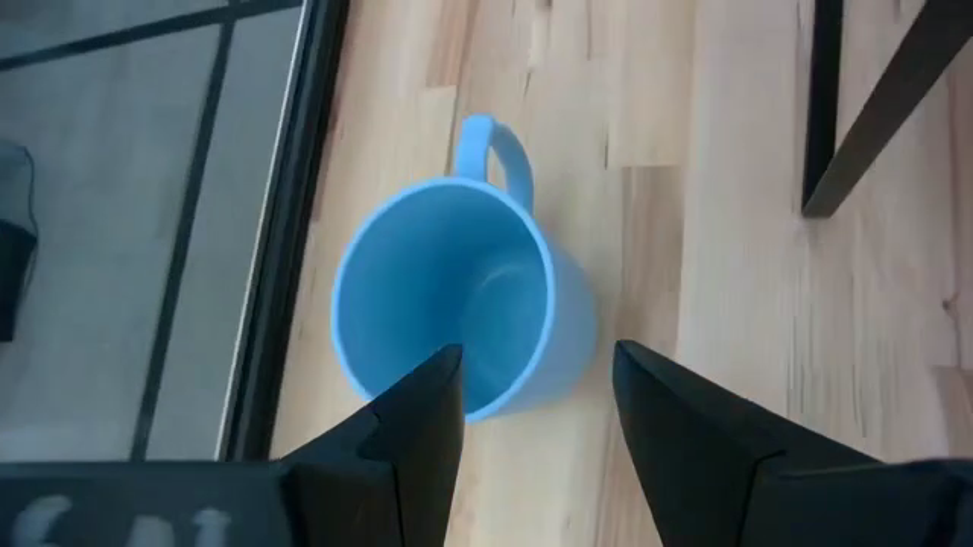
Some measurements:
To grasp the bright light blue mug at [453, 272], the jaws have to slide left.
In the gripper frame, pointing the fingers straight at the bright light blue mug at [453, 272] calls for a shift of 2.9 cm to the left and 2.3 cm down.
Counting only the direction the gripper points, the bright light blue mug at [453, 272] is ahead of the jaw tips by 12.9 cm.
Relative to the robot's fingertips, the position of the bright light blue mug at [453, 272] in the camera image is higher.
